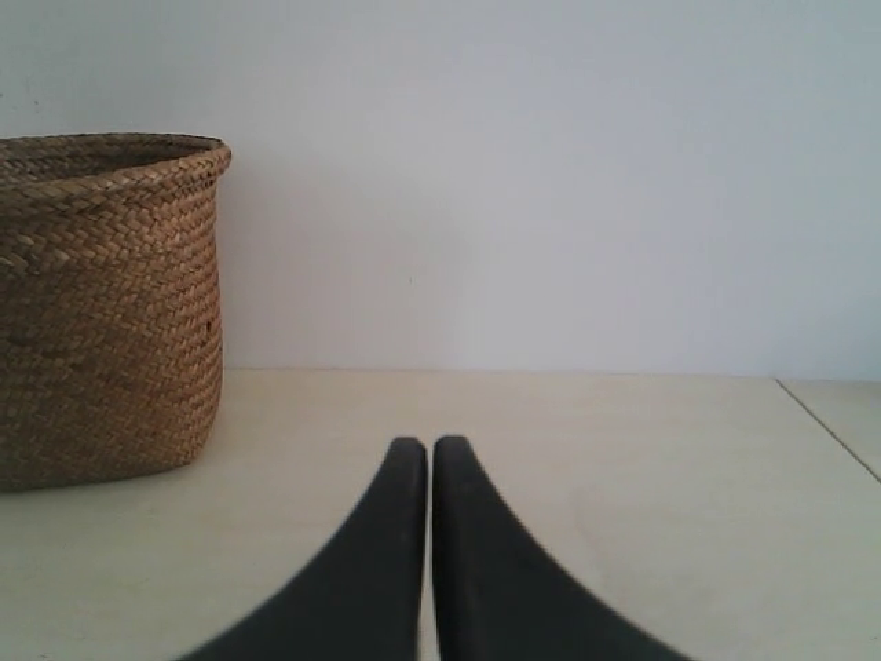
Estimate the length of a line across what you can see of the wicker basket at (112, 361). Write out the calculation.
Real span ≈ 29.9 cm
Edges: (115, 134), (115, 478)
Span in the image = 478 − 134 = 344 px
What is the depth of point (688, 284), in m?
0.667
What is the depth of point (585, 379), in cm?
69.2
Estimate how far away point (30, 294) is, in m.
0.433
